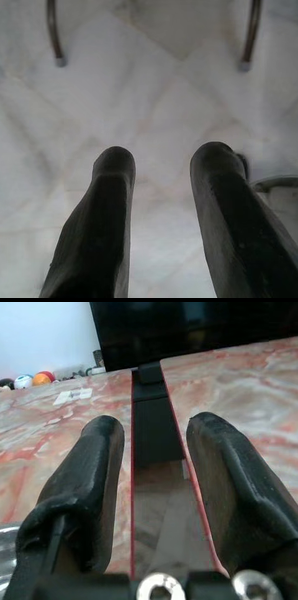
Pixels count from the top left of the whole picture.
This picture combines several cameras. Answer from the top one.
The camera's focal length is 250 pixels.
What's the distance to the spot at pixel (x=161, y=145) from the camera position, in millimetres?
~615 millimetres
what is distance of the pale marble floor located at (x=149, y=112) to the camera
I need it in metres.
~0.614 metres
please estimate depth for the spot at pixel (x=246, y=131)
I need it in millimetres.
~590 millimetres
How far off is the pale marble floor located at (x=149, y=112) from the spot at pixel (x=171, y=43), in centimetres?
~17.2 centimetres
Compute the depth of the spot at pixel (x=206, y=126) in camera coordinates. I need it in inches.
~23.6 inches
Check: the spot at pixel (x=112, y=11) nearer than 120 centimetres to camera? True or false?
true
